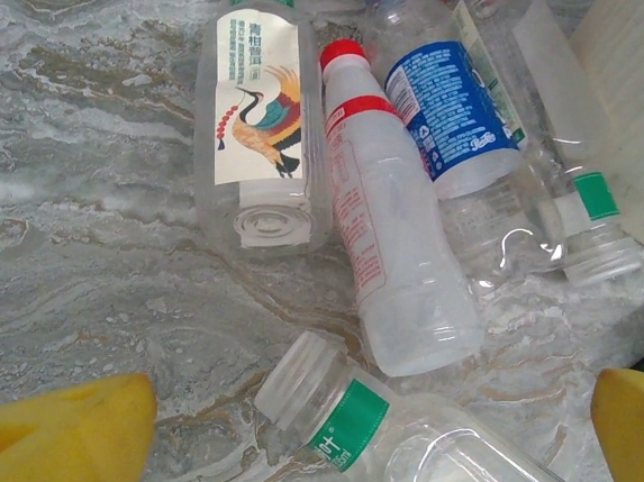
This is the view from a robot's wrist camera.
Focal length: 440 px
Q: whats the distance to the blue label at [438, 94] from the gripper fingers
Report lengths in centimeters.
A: approx. 19.3 centimeters
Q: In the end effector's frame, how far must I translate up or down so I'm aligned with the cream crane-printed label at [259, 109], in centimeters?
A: 3.4 centimeters up
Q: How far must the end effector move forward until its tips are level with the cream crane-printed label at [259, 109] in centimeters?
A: approx. 14.2 centimeters
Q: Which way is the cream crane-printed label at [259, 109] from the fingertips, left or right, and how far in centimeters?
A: 5.3 centimeters to the left
